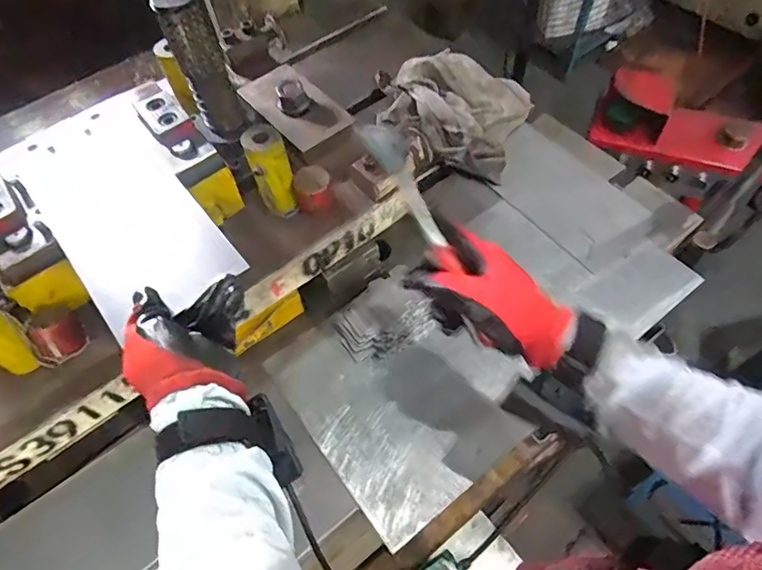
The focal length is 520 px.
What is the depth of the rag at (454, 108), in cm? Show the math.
Edge pixels: (379, 71), (506, 140)
Physical span ≈ 21.8 cm
Span in the image = √((506 − 379)² + (140 − 71)²) = 145 px
Distance from the camera = focal length × physical span / span in the image = 520 × 21.8 / 145 = 78.2 cm
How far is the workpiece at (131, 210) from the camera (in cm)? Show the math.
Edge pixels: (67, 126), (181, 309)
Physical span ≈ 20.5 cm
Span in the image = √((181 − 67)² + (309 − 126)²) = 216 px
Distance from the camera = focal length × physical span / span in the image = 520 × 20.5 / 216 = 49.4 cm
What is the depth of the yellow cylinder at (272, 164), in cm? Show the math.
Edge pixels: (255, 124), (289, 215)
Physical span ≈ 10.3 cm
Span in the image = √((289 − 255)² + (215 − 124)²) = 97 px
Distance from the camera = focal length × physical span / span in the image = 520 × 10.3 / 97 = 55.2 cm
